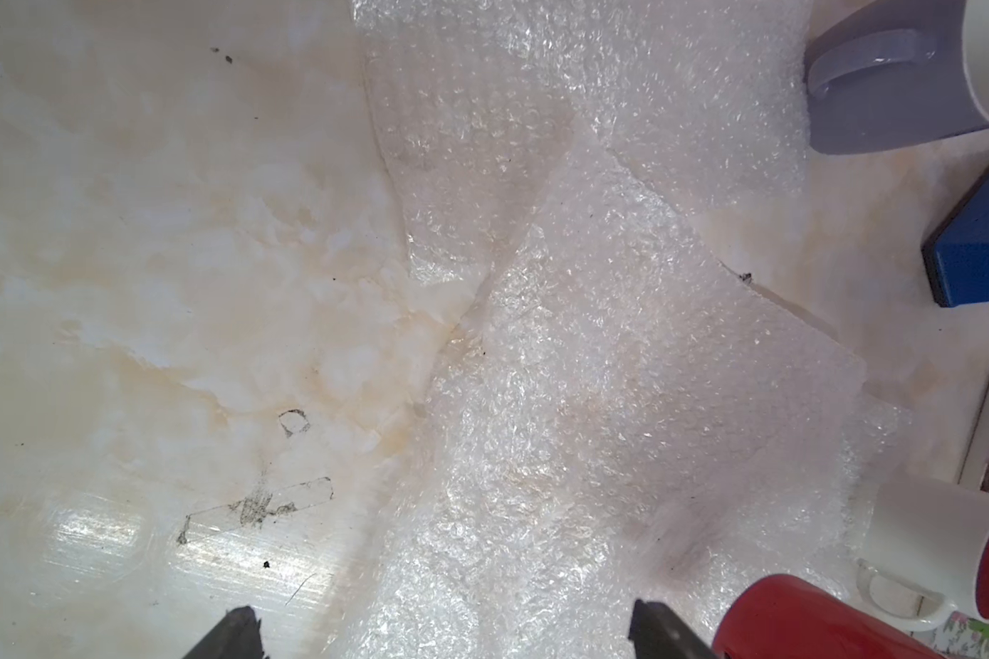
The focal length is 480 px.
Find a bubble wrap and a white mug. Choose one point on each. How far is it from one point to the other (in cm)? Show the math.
Bubble wrap: pixel (656, 46), depth ≈ 26.7 cm
White mug: pixel (950, 539), depth ≈ 33.9 cm
Offset across the image ≈ 37.1 cm
Depth offset = 33.9 - 26.7 = 7.2 cm
Distance = √(offset across the image² + depth offset²) = √(37.1² + 7.2²) = 37.8 cm
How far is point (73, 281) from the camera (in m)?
0.19
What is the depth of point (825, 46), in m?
0.29
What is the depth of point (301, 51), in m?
0.20
